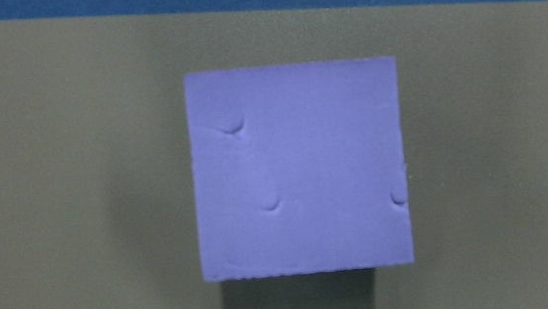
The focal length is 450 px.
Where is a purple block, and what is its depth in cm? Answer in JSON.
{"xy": [299, 164], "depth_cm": 13.0}
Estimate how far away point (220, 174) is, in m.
0.13
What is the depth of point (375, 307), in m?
0.20
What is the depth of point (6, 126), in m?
0.19
